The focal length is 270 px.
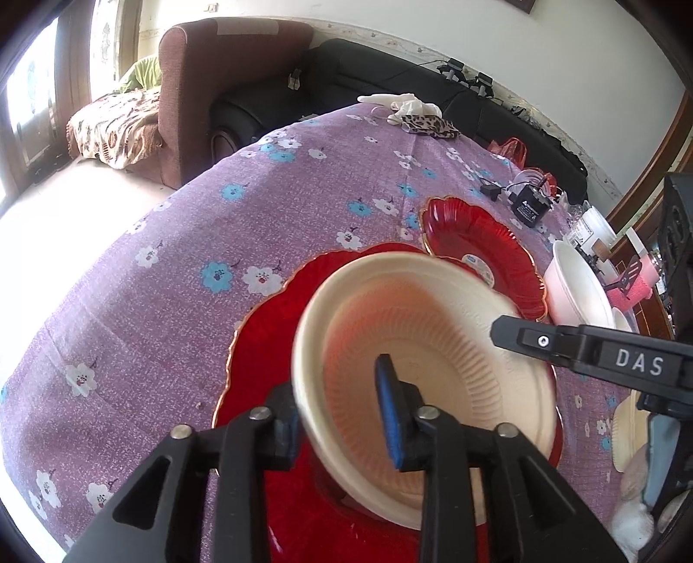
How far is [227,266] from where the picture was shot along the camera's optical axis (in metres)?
0.164

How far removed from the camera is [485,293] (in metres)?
0.155

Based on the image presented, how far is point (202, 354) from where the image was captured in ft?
0.426

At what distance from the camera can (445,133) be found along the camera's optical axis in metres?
0.458

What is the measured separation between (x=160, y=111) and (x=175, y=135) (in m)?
0.157

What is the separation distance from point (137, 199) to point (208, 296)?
1492 mm

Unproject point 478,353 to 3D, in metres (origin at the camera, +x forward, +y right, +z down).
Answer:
(0.153, 0.086, 0.039)

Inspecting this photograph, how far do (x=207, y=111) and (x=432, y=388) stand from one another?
1361mm

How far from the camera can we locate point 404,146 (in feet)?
1.212

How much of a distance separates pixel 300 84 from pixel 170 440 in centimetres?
164.2

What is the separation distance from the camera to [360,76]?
1.074 metres

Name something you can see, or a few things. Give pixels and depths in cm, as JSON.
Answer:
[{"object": "brown upholstered armchair", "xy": [225, 78], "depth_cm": 83.1}]

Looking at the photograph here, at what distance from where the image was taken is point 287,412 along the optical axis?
0.081m

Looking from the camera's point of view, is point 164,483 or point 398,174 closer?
point 164,483

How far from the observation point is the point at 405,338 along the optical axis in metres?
0.155

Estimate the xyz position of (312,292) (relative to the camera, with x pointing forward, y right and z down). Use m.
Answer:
(0.127, -0.015, 0.000)

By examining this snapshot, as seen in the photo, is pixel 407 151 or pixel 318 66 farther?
pixel 318 66

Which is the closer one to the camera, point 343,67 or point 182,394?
point 182,394
